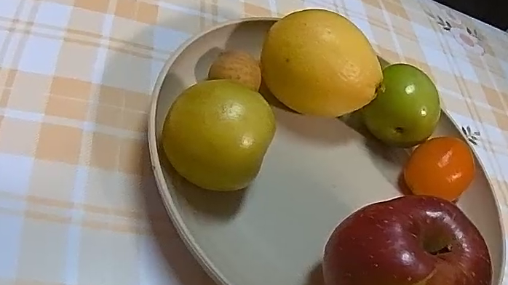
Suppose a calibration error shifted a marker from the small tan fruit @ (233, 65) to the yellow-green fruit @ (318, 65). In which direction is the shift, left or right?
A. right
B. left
A
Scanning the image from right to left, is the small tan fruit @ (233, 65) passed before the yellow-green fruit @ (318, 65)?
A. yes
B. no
B
